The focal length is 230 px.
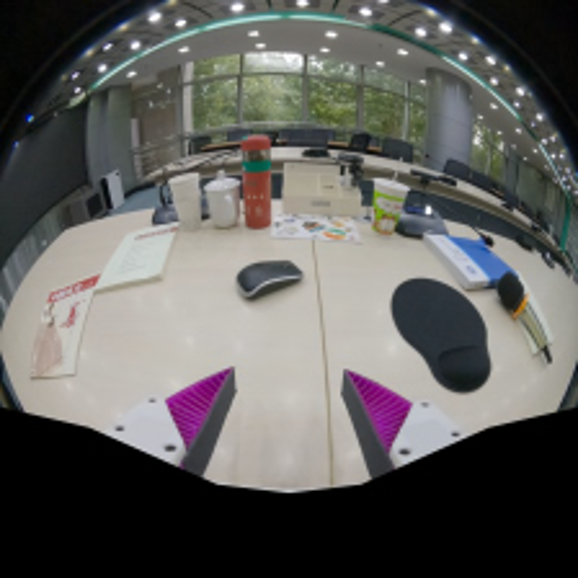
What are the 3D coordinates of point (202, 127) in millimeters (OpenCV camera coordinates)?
(-2040, -3778, 3996)

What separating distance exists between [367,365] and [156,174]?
6.657 ft

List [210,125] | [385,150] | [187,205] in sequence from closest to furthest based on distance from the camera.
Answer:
1. [187,205]
2. [385,150]
3. [210,125]

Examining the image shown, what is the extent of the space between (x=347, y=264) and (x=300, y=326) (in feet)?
0.593

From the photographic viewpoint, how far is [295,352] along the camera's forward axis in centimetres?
27.7

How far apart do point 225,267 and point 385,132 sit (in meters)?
5.770

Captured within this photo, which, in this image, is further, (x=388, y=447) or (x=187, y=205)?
(x=187, y=205)

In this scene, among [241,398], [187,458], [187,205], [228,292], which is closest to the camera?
[187,458]

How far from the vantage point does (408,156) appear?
2429mm

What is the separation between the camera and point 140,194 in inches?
149.41

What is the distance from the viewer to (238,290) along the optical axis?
1.197ft

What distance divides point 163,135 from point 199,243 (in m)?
5.593

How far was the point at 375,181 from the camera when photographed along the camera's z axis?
457mm

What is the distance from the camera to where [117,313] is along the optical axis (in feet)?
1.018

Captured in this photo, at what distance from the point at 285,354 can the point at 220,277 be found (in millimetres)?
193

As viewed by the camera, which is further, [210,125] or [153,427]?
[210,125]

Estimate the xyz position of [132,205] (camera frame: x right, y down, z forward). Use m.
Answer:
(-2.945, -1.567, 3.267)

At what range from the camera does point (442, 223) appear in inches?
21.90

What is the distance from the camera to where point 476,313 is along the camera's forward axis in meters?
0.320

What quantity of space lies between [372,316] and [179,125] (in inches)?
225.89

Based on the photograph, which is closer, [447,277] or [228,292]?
[228,292]

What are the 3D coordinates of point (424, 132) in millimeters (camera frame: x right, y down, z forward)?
(3334, -3836, 3738)

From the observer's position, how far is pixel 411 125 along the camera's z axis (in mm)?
3726
